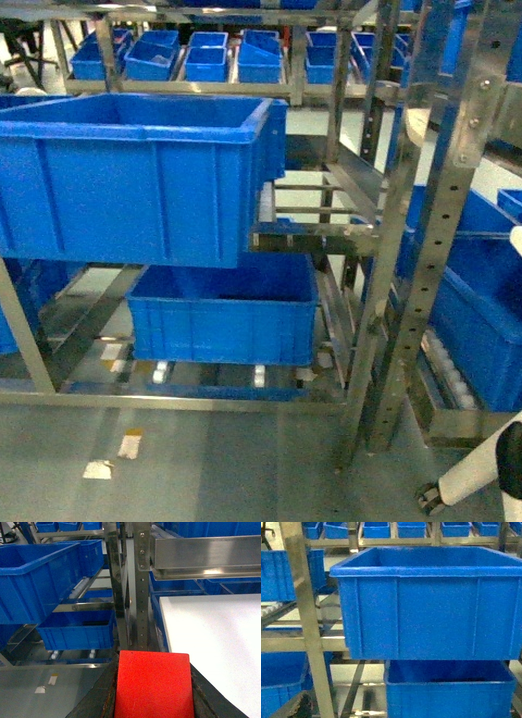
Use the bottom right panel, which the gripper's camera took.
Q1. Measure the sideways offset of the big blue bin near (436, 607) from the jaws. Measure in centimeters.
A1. 3.8 centimeters right

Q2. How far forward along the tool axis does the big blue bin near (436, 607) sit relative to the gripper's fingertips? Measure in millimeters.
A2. 385 millimeters

